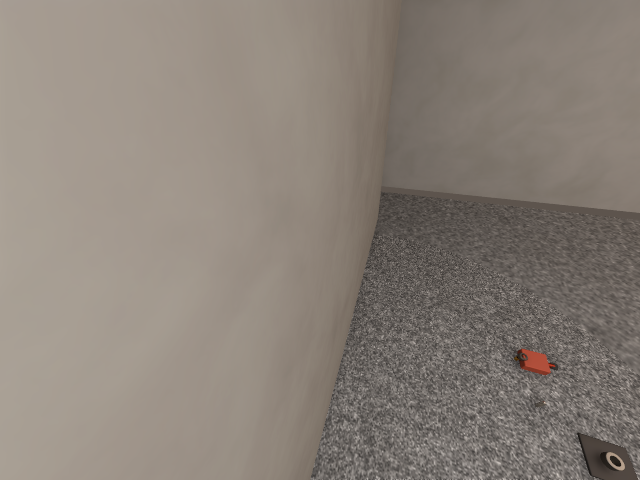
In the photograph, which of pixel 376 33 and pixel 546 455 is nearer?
pixel 376 33

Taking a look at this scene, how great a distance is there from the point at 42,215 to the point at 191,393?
235mm

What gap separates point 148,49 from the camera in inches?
6.66

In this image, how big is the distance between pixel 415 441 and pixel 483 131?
8.323ft

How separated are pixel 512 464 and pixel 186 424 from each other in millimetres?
1713

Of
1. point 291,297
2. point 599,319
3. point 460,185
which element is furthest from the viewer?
point 460,185

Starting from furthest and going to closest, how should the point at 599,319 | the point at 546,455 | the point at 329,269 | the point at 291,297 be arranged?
the point at 599,319, the point at 546,455, the point at 329,269, the point at 291,297

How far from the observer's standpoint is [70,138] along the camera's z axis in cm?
13.8

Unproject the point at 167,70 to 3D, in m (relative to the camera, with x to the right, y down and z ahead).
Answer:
(-0.118, -0.131, 0.184)

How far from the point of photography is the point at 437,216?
251.2 cm

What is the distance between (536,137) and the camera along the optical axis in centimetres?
214.3

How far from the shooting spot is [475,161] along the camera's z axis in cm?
244.5

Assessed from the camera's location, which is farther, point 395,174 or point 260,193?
point 395,174

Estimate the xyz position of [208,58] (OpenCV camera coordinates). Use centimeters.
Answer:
(-10.2, -16.6, 21.7)

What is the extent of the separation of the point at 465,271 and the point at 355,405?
1.379 metres

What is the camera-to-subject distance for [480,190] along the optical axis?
8.643ft

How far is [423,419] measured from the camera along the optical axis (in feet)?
4.417

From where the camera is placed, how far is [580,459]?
1183 millimetres

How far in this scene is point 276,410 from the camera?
554mm

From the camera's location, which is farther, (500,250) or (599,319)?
(500,250)

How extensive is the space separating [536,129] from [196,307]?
9.688ft

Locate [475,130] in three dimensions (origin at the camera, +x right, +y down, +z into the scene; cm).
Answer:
(147.7, -104.0, 225.6)

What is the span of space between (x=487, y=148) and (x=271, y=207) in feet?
8.982
